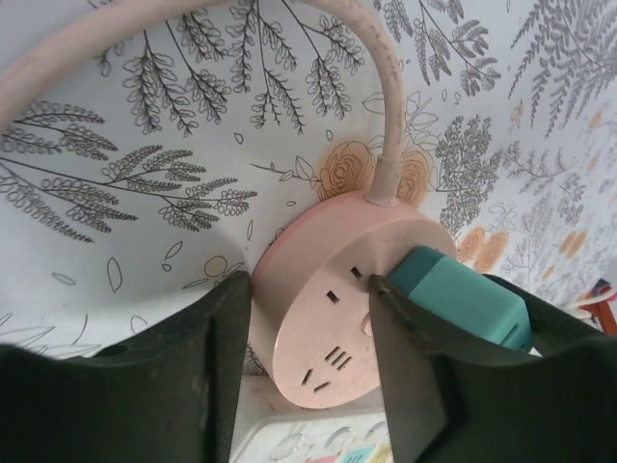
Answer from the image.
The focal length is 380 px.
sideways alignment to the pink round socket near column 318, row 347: Right: 0.5 cm
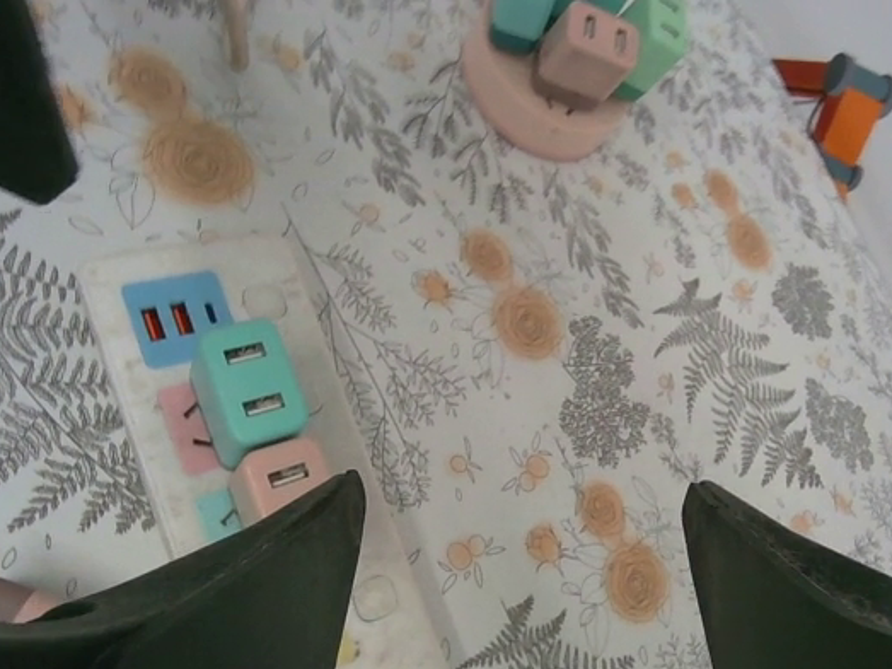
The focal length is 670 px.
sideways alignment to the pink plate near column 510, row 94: Left: 1.1 cm
